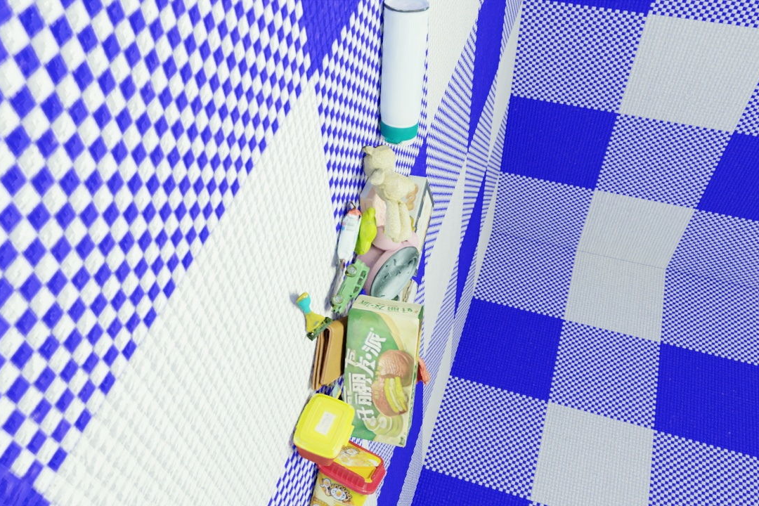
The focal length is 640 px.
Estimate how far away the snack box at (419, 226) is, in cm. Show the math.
Opposite edges: (418, 176), (418, 276)
Actual size across the line of sight ~ 21.6 cm
Size in the image = 276 - 176 = 100 px
Depth = focal length * actual size / size in the image = 640 * 21.6 / 100 = 138.2 cm
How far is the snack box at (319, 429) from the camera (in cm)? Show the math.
Opposite edges: (337, 399), (309, 460)
Actual size across the line of sight ~ 10.4 cm
Size in the image = sqrt((337 - 309)**2 + (460 - 399)**2) = 67 px
Depth = focal length * actual size / size in the image = 640 * 10.4 / 67 = 99.3 cm
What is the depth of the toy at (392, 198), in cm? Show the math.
Opposite edges: (377, 146), (408, 239)
Actual size across the line of sight ~ 15.1 cm
Size in the image = sqrt((408 - 377)**2 + (239 - 146)**2) = 98 px
Depth = focal length * actual size / size in the image = 640 * 15.1 / 98 = 98.6 cm
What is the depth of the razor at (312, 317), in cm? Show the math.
Opposite edges: (296, 299), (324, 329)
Actual size across the line of sight ~ 5.6 cm
Size in the image = sqrt((324 - 296)**2 + (329 - 299)**2) = 41 px
Depth = focal length * actual size / size in the image = 640 * 5.6 / 41 = 87.4 cm
